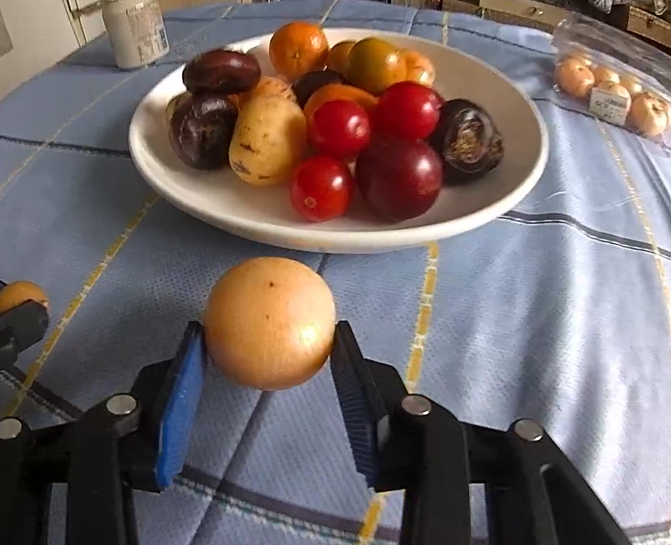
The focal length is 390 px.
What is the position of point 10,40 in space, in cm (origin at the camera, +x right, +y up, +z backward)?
(-104.7, 76.3, -74.9)

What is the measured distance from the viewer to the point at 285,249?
0.602 ft

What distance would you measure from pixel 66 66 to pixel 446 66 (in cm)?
46.1

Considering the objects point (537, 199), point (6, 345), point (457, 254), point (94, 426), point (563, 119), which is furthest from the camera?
point (563, 119)

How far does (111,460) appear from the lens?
5.7cm

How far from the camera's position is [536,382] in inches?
5.58

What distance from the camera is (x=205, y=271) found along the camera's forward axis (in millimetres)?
174

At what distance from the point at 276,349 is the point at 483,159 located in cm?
14.9

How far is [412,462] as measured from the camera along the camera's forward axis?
2.80 inches

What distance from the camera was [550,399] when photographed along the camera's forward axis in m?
0.136

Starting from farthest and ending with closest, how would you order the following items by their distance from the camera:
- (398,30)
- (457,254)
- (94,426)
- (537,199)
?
1. (398,30)
2. (537,199)
3. (457,254)
4. (94,426)

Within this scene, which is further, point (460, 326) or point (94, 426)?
point (460, 326)

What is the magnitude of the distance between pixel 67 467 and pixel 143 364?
89 mm

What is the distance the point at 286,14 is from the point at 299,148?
1.280ft

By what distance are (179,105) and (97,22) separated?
1486mm

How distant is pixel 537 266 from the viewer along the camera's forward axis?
178 mm

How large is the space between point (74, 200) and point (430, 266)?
219 millimetres

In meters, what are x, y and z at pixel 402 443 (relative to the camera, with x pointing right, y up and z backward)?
(0.016, -0.037, -0.077)

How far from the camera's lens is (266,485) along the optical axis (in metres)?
0.119

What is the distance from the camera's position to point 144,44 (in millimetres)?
319

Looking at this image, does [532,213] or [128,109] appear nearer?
[532,213]

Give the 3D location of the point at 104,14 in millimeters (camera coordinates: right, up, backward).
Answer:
(-233, 272, -283)

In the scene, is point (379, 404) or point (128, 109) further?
point (128, 109)
